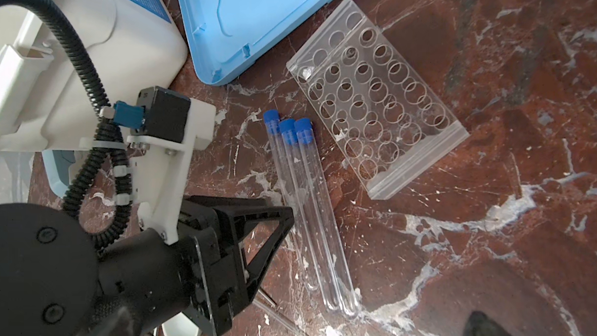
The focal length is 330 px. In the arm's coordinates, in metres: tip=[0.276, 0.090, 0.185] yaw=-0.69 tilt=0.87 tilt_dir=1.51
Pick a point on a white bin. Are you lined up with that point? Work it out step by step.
White bin: at (23, 104)
Spot straight below the gripper: (431, 253)
Error right in the picture ≈ -0.328 m
Error up in the picture ≈ 0.123 m
Picture right, in the arm's axes = (cos(yaw), sin(yaw)) = (cos(-0.69), sin(-0.69)) = (0.771, -0.637)
Picture up, in the arm's axes = (-sin(yaw), cos(yaw)) = (0.637, 0.771)
Move = error right × picture right + error up × picture up = -0.328 × (0.771, -0.637) + 0.123 × (0.637, 0.771) = (-0.175, 0.304) m
Goal = tip + move = (0.276, 0.090) + (-0.175, 0.304) = (0.101, 0.394) m
Length of the move = √((-0.175)² + 0.304²) = 0.351 m
Lined up (within 0.02 m)? 0.351 ≥ 0.02, so no
